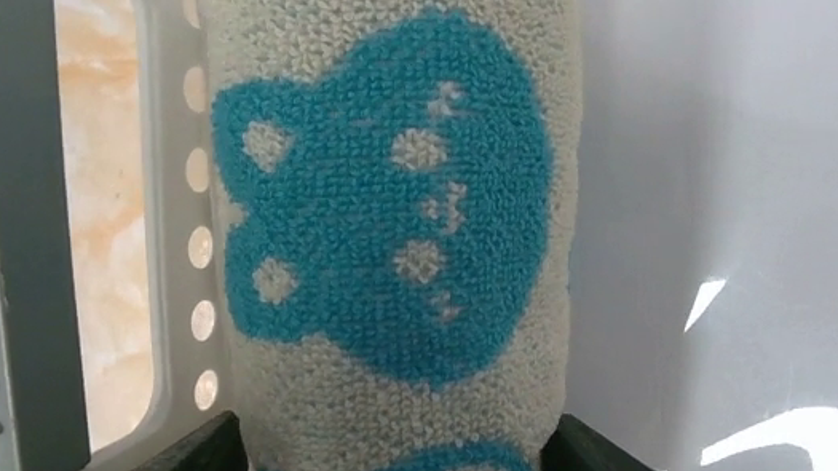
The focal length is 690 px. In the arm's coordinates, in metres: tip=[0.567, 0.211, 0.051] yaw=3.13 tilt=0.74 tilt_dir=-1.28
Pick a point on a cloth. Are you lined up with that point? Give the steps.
Cloth: pixel (395, 50)
Spot straight below the gripper: (398, 425)
Offset right in the image ≈ 0.011 m
Offset up in the image ≈ 0.067 m
Image right, in the arm's axes = (cos(yaw), sin(yaw)) = (cos(3.13), sin(3.13)) = (-1.000, 0.012)
Image up, in the arm's axes = (-sin(yaw), cos(yaw)) = (-0.012, -1.000)
Move = offset right × image right + offset up × image up = 0.011 × (-1.000, 0.012) + 0.067 × (-0.012, -1.000) = (-0.012, -0.067) m
New position = tip + move = (0.567, 0.211) + (-0.012, -0.067) = (0.555, 0.144) m
Distance to move = √((-0.012)² + (-0.067)²) = 0.068 m
Lined up (within 0.02 m)? 0.068 ≥ 0.02, so no
